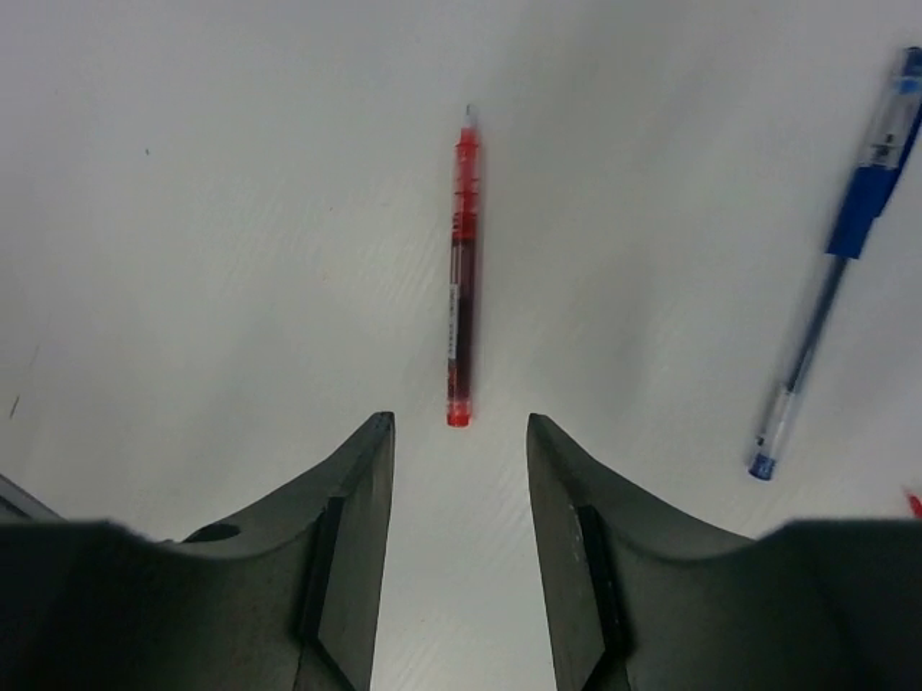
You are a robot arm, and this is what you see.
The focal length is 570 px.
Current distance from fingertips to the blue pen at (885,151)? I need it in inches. Roughly 6.5 in.
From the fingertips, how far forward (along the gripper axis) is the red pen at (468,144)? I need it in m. Roughly 0.113 m.
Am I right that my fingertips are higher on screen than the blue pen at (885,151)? No.
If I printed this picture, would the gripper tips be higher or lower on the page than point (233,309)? Lower.
